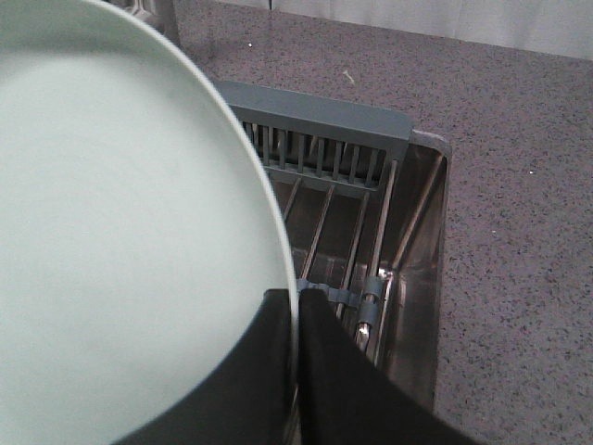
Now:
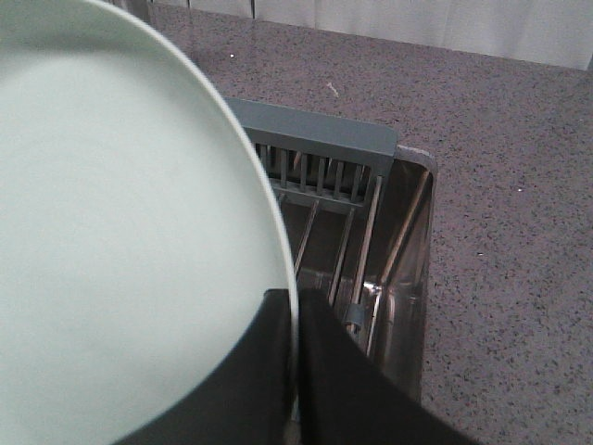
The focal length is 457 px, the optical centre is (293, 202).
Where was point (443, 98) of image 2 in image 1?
[456, 86]
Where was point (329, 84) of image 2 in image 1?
[345, 72]
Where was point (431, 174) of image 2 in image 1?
[445, 158]
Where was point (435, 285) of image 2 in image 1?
[451, 259]
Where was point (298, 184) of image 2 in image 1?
[314, 169]
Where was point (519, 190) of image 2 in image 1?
[530, 172]
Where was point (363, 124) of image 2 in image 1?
[379, 110]
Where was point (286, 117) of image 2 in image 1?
[304, 103]
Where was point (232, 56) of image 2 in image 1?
[250, 45]
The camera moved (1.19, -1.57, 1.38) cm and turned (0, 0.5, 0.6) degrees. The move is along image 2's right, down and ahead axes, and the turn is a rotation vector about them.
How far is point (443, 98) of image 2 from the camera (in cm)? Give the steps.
Match in image 1: (456, 86)
Lens distortion: small
With the camera's turn undone = (456, 86) rotated by (0, -0.5, -0.6) degrees = (450, 85)
Disparity in y = 85 − 98 = -13 px
Pixels from centre = 85 − 202 = -117 px
Depth = (focal length × move down − pixels from centre × move ahead) / disparity = (457 × (-1.57) − (-117) × 1.38) / (-13) = (-717.49 − (-161.46)) / (-13) = -556.03 / (-13) = 42.8 cm
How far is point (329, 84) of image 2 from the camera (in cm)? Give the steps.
Match in image 1: (345, 72)
Lens distortion: small
With the camera's turn undone = (345, 72) rotated by (0, -0.5, -0.6) degrees = (340, 72)
Disparity in y = 72 − 84 = -12 px
Pixels from centre = 72 − 202 = -130 px
Depth = (focal length × move down − pixels from centre × move ahead) / disparity = (457 × (-1.57) − (-130) × 1.38) / (-12) = (-717.49 − (-179.4)) / (-12) = -538.09 / (-12) = 44.8 cm
